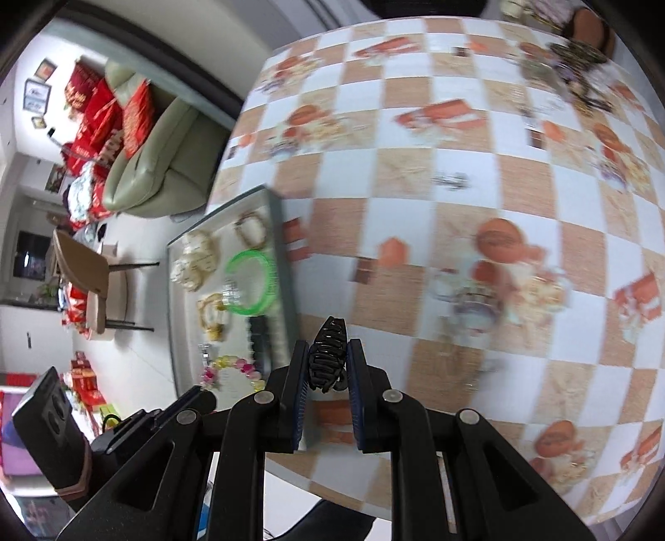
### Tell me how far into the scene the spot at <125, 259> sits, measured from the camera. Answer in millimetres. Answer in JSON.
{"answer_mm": 1838}

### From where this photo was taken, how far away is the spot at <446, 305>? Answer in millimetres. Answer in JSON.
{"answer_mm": 207}

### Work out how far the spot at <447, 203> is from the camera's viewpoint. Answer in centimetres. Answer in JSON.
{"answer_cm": 21.5}

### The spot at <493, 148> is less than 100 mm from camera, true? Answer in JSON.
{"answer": false}

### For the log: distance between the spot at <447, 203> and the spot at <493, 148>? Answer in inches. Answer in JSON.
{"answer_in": 3.4}

